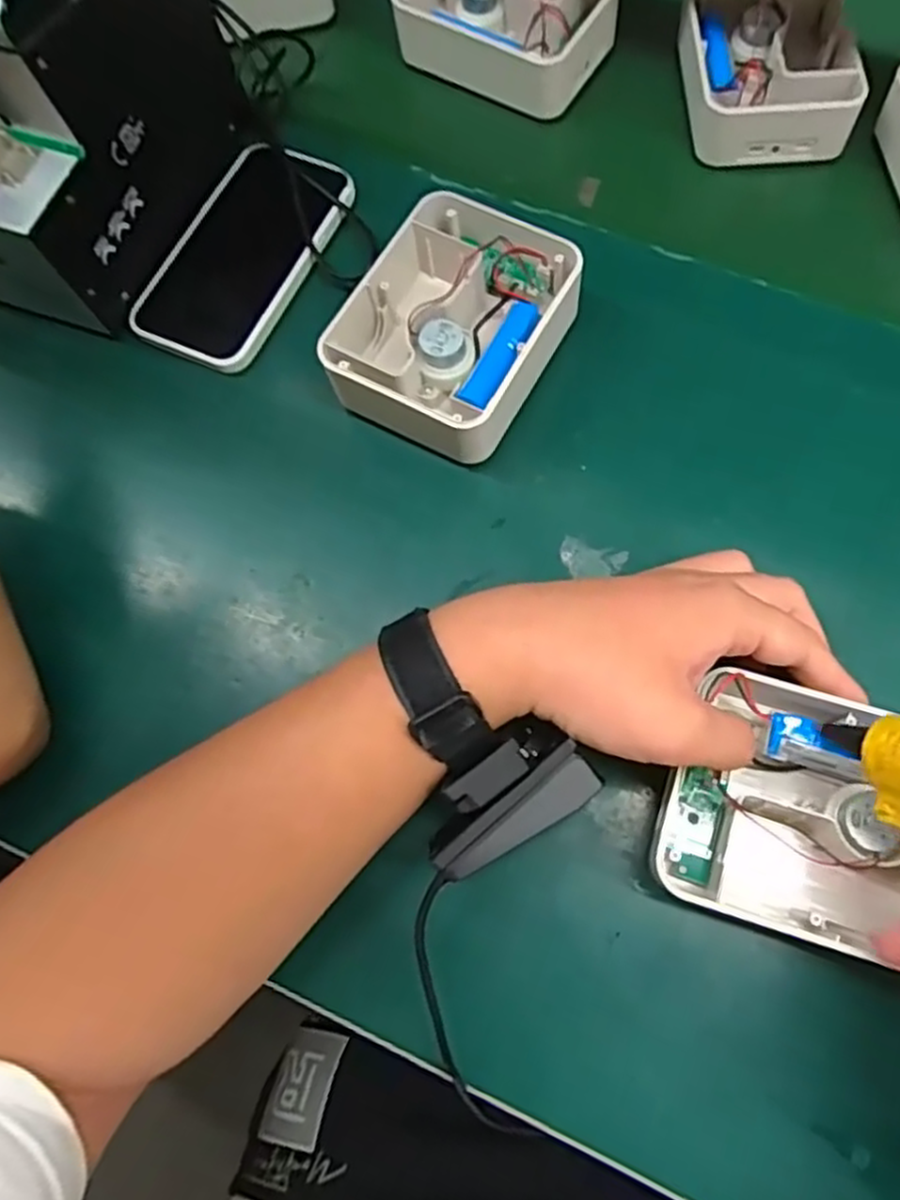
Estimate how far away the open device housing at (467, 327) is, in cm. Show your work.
Edge pixels: (516, 217), (386, 429)
True size ≈ 13.4 cm
Size in pixels = √((516 - 386)² + (429 - 217)²) = 249 px
Focal length ≈ 750 px
Distance = focal length × true size / size in pixels = 750 × 13.4 / 249 = 40.4 cm
